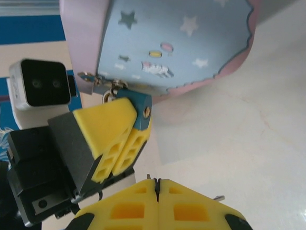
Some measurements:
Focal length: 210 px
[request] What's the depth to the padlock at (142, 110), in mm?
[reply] 135 millimeters.
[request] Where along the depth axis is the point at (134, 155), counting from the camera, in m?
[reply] 0.169 meters.
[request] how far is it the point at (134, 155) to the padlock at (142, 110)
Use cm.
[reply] 5.0 centimeters.
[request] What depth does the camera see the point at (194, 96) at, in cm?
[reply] 23.3 centimeters.
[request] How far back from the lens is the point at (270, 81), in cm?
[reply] 13.4 centimeters.
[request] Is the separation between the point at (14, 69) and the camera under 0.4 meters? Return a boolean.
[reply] True
